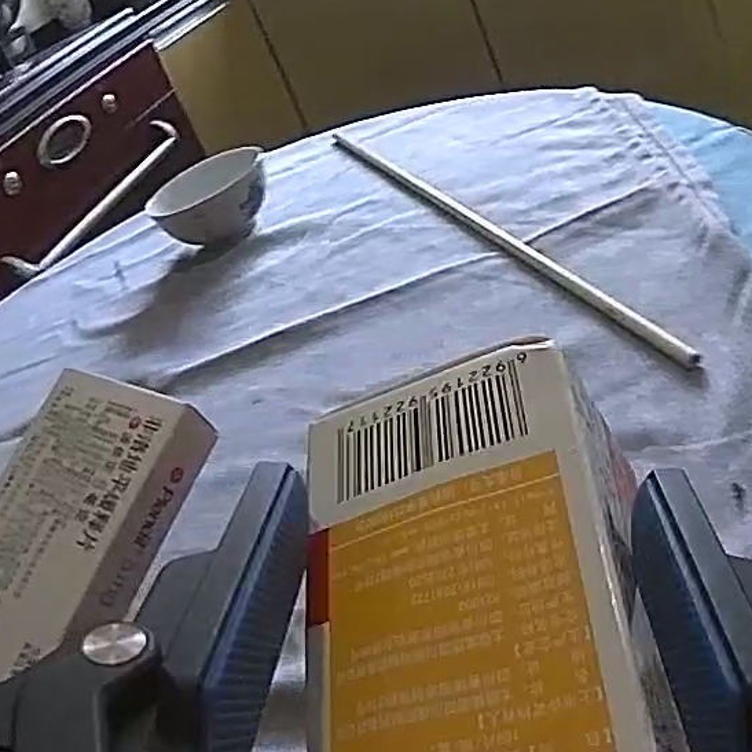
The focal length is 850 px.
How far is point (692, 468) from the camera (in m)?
0.337
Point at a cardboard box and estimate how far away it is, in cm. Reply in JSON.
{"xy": [496, 745], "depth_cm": 8.1}
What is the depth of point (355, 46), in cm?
161.6
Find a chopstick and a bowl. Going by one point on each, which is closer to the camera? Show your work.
Chopstick: pixel (527, 255), depth ~ 52.5 cm
Bowl: pixel (213, 200), depth ~ 68.5 cm
Comparison: 52.5 < 68.5
Closer: chopstick
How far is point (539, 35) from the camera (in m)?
1.532
